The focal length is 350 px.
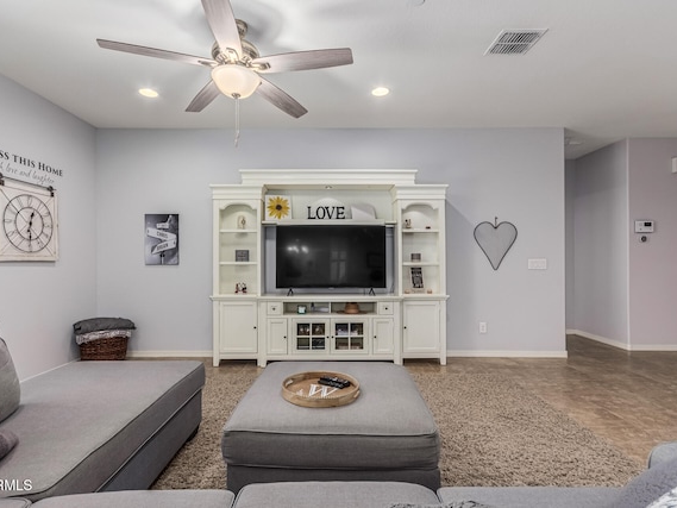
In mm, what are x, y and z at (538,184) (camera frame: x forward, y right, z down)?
(4244, 2342, -810)

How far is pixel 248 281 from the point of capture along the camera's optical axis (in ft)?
13.6

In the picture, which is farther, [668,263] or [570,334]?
[570,334]

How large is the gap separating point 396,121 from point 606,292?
147 inches

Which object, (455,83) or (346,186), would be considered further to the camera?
(346,186)

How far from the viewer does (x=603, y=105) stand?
3640 millimetres

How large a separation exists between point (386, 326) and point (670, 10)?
316 centimetres

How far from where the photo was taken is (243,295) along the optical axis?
3.81 meters

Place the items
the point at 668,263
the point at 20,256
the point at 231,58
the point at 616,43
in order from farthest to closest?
the point at 668,263 → the point at 20,256 → the point at 616,43 → the point at 231,58

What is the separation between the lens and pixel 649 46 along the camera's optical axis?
263 centimetres

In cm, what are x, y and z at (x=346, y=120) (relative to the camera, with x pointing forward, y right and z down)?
(396, 9, -148)

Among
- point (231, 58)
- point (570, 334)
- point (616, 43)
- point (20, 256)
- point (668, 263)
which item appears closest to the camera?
point (231, 58)

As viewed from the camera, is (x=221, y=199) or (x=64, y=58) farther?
(x=221, y=199)

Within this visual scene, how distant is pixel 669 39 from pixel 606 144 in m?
2.68

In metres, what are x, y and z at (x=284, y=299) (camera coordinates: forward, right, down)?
(3.75, -0.57, 0.48)

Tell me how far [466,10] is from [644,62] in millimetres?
1732

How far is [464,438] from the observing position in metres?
2.25

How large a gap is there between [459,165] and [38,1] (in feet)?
12.8

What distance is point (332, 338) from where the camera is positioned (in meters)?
3.79

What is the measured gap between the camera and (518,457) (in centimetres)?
204

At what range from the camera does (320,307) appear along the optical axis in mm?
4074

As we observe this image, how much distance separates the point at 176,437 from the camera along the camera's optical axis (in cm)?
190

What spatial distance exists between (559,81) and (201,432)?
394 centimetres
